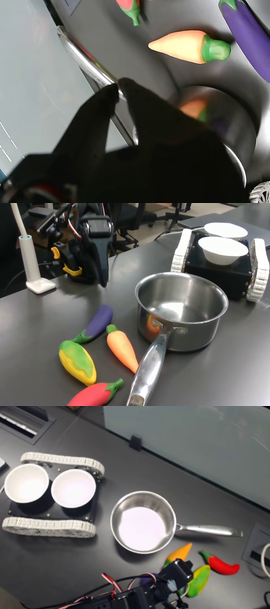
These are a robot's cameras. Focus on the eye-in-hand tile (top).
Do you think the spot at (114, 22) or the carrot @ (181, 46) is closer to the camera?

carrot @ (181, 46)

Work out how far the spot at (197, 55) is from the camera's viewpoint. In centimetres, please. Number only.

21.2

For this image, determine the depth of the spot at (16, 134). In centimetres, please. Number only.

39.3

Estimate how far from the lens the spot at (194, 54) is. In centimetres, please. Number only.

21.4

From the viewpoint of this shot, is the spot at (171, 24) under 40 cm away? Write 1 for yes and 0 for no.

1

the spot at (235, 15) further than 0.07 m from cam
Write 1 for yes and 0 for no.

1

